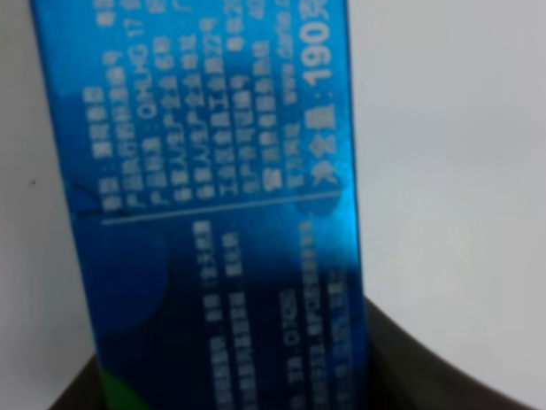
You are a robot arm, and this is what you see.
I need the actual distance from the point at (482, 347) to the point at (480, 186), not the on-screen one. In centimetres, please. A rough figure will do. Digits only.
6

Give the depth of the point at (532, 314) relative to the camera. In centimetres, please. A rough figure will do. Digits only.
20

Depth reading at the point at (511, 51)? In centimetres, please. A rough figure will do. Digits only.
19

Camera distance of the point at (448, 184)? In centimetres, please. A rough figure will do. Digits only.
19

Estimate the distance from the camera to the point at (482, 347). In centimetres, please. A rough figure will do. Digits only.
20

